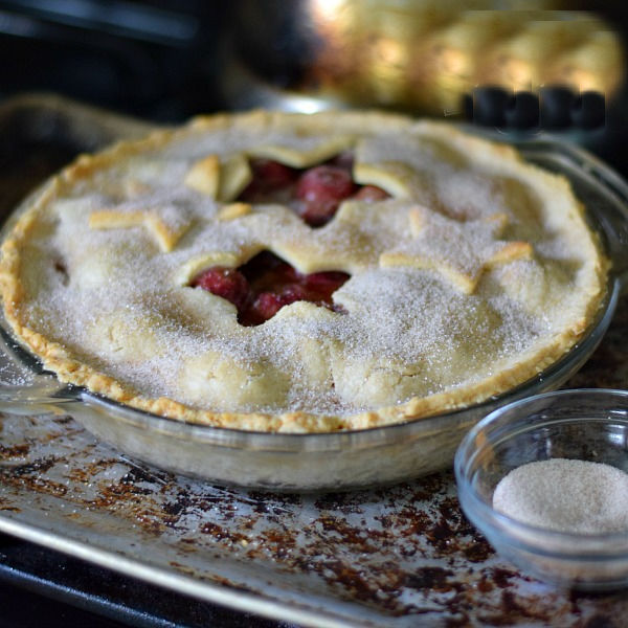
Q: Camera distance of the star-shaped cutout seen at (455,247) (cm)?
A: roughly 60.8cm
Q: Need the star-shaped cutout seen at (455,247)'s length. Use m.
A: roughly 0.062m
